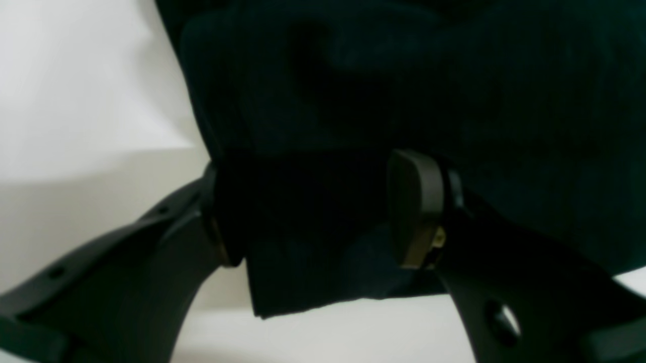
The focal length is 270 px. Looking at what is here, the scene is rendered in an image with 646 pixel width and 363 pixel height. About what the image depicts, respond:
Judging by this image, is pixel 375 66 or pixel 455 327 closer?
pixel 375 66

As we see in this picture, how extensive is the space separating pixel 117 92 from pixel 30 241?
9.9 cm

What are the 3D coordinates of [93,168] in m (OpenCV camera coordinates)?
(-0.110, -0.008, 0.128)

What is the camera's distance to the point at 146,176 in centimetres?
12.7

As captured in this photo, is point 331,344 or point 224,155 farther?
point 331,344

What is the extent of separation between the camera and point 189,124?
119 mm

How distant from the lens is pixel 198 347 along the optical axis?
5.94 inches

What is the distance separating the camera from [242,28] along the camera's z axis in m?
0.095

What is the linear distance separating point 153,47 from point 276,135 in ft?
0.214

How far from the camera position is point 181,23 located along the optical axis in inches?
4.06

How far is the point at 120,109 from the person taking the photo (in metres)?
0.120

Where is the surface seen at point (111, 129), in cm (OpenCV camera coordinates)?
(-9.7, -2.5, 12.2)

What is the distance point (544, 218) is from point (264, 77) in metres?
0.135

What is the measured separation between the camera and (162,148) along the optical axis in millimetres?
123

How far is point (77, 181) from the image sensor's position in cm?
13.0

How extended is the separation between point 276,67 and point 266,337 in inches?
5.28

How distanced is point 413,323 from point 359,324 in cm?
2.8

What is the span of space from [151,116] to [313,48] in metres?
0.077

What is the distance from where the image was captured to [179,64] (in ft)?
0.369

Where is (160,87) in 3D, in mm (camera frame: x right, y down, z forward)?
(-72, -41, 116)
